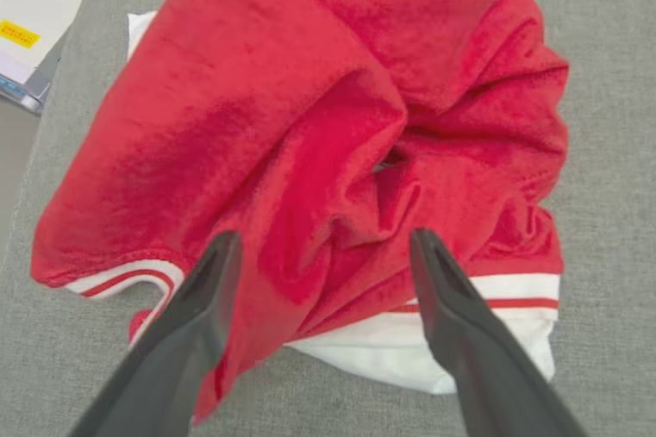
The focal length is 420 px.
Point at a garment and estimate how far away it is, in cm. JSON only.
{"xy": [328, 118], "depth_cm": 11.8}
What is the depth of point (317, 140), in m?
0.118
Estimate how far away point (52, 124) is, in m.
0.224
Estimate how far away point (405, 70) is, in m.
0.127
